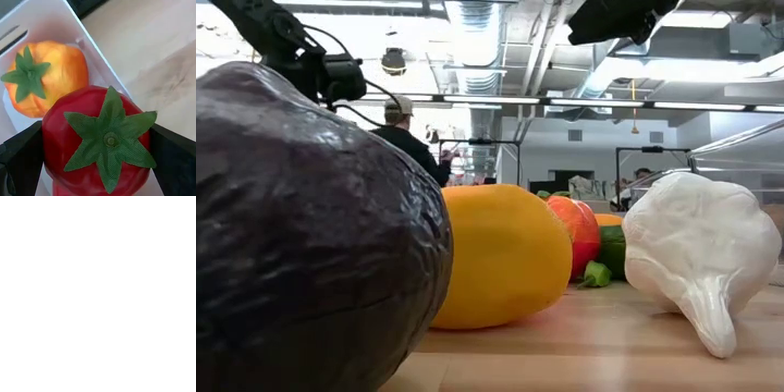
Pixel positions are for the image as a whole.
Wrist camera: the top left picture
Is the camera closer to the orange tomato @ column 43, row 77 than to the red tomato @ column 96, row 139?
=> no
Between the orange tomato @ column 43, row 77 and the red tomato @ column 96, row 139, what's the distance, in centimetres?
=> 8
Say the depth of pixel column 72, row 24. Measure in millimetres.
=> 157
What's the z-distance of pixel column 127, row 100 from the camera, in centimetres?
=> 9
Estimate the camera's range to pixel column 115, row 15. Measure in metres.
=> 0.21
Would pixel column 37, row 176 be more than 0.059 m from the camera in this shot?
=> yes
